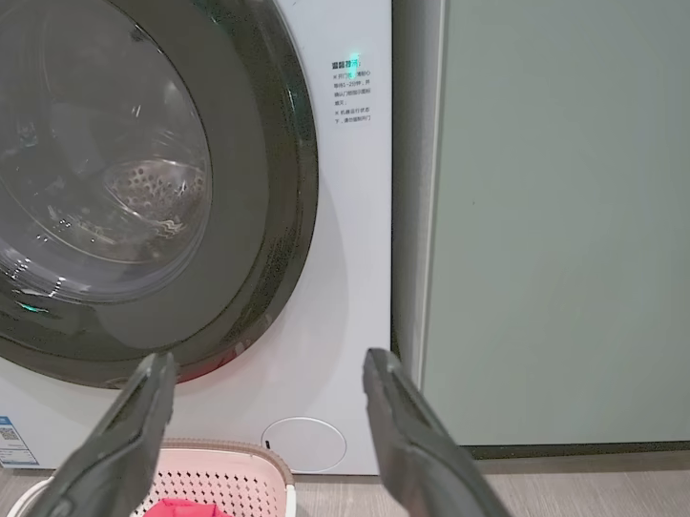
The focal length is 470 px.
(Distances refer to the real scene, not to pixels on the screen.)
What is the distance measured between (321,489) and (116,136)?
53.2cm

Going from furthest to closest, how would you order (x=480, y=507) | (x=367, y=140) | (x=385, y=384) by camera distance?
(x=367, y=140)
(x=385, y=384)
(x=480, y=507)

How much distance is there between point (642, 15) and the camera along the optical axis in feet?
1.278

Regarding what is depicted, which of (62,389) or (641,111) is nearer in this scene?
(641,111)

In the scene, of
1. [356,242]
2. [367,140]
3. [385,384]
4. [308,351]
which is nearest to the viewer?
[385,384]

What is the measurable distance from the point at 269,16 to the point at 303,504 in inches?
23.26

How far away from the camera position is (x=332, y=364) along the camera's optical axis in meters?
0.537

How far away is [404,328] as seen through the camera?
1.797 feet

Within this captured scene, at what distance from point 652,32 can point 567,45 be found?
0.203 ft

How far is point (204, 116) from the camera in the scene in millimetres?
381

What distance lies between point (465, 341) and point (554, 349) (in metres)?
0.096

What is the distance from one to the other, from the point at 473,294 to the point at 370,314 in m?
0.105

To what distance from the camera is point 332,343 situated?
521 millimetres

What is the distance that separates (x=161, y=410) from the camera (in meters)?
0.085

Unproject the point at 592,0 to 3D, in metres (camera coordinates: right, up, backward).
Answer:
(0.179, 0.189, -0.382)

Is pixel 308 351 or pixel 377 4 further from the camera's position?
pixel 308 351

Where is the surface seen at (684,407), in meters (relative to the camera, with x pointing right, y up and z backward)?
(0.392, -0.175, -0.592)

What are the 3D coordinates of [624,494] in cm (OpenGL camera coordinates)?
(36.4, -31.1, -64.8)

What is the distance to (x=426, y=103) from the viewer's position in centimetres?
41.1

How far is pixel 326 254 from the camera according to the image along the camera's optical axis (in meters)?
0.467

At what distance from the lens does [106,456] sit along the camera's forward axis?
68 millimetres

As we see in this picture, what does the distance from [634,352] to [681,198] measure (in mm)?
177

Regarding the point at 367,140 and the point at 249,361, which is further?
the point at 249,361
